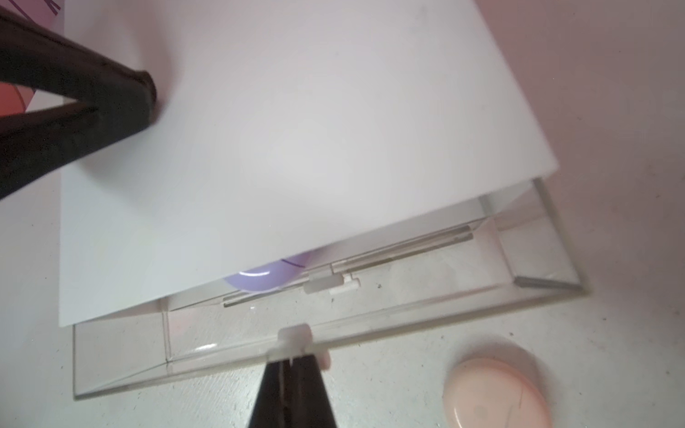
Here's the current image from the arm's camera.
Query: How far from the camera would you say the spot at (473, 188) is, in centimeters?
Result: 7.8 cm
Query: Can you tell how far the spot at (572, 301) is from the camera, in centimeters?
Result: 19.7 cm
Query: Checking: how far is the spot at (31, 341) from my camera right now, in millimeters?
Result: 282 mm
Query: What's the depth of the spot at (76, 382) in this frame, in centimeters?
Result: 26.1 cm
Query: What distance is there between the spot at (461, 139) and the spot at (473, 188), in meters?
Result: 0.012 m
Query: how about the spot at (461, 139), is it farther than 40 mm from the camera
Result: yep
